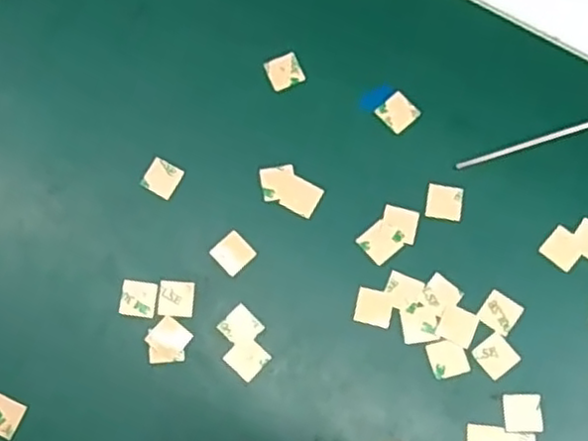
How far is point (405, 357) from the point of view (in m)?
0.298

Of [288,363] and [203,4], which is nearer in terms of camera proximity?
[288,363]

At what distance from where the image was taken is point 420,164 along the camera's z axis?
1.052 feet

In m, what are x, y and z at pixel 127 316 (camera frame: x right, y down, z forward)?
(-0.074, 0.043, 0.294)

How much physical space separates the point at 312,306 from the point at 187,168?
8.5 cm

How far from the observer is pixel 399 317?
302 millimetres

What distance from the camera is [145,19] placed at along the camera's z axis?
13.11 inches

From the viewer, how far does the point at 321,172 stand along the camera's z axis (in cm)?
31.7

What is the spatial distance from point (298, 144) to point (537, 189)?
0.354 ft

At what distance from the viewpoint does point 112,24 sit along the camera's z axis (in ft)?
1.081

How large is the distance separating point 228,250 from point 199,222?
0.018 m

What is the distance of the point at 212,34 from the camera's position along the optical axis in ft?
1.097

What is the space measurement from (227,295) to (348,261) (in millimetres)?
56

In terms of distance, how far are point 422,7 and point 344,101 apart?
2.38 inches

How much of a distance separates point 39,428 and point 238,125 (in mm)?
162

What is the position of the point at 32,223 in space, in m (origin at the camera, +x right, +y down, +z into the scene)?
(-0.119, 0.001, 0.302)

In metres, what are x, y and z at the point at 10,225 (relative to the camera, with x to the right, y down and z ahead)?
(-0.129, 0.002, 0.301)

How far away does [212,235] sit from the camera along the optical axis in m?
0.306

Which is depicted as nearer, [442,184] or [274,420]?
[274,420]

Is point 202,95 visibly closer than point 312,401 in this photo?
No

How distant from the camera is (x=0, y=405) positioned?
0.919 ft
